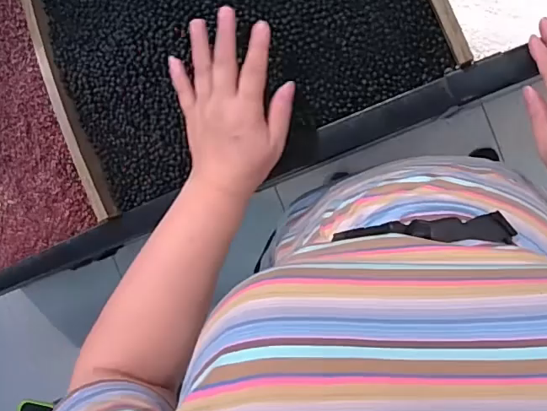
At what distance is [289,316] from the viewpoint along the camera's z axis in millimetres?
248

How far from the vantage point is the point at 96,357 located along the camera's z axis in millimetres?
388

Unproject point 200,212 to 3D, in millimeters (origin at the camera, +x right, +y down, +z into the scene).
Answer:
(-61, 6, 435)

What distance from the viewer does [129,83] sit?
0.523m

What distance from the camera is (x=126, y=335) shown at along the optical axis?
0.389 meters

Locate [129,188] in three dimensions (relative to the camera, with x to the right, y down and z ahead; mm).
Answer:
(-167, -18, 585)

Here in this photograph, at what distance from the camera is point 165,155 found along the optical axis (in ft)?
1.837

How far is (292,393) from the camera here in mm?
224

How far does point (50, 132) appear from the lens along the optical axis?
1.995ft

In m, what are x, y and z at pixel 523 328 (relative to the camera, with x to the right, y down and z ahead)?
(0.116, 0.060, 0.221)

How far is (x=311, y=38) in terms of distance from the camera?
1.537 feet

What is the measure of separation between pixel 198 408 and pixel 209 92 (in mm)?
285

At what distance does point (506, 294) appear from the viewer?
230 mm
